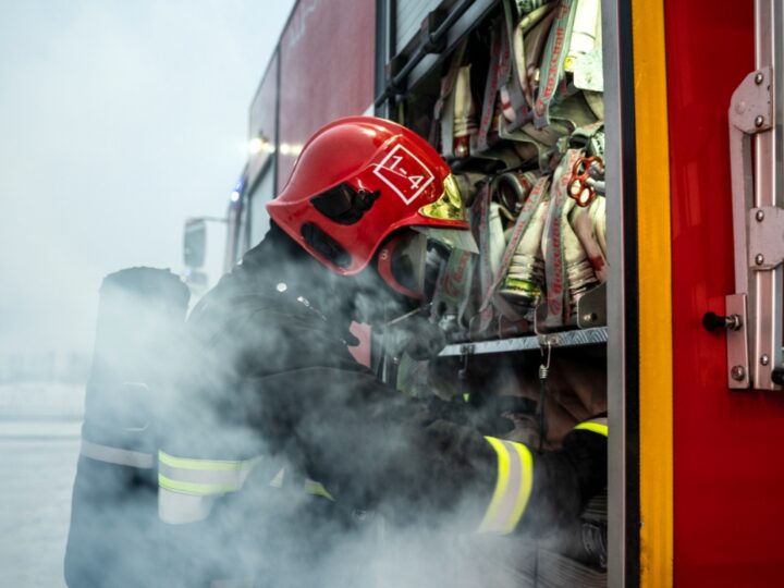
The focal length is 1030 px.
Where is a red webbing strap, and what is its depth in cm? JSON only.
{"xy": [558, 243], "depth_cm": 179.3}
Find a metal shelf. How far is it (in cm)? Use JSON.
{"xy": [530, 342], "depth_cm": 178.8}
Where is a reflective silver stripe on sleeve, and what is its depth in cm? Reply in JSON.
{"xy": [203, 474], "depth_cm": 153.3}
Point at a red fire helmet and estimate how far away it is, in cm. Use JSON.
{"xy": [367, 193], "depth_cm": 172.3}
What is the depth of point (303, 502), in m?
1.624
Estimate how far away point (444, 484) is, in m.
1.430
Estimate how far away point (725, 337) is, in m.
1.253
